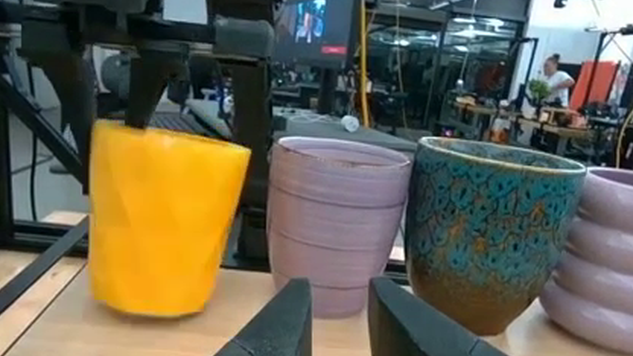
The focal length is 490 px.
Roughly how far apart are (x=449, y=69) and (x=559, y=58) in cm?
101.7

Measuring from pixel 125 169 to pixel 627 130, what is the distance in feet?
13.791

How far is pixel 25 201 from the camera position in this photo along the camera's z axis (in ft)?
2.620

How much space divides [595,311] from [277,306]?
0.958 ft

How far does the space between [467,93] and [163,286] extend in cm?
509.6

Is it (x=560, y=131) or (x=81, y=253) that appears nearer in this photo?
(x=81, y=253)

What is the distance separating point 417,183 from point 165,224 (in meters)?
0.150

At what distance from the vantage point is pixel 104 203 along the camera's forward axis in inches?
10.36

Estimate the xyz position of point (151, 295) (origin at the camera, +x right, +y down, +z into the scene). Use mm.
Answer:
(-94, 67, 273)

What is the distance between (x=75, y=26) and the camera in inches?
10.46

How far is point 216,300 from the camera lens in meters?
0.314

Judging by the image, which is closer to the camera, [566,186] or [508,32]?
[566,186]

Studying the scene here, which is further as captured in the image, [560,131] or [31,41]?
[560,131]

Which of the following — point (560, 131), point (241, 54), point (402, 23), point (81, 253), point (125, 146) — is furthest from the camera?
point (402, 23)

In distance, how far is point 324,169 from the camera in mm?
274

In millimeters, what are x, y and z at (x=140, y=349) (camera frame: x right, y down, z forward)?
(-93, 91, 251)

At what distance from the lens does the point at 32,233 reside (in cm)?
67.1

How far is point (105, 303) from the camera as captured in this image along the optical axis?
27.9 centimetres

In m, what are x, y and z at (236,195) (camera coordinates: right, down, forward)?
(-0.047, 0.011, 0.289)

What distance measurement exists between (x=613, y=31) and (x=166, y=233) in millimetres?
5448

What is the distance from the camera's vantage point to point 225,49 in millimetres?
281

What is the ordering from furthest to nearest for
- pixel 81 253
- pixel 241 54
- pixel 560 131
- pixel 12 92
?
pixel 560 131
pixel 12 92
pixel 81 253
pixel 241 54

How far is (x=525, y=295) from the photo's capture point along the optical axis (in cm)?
29.7
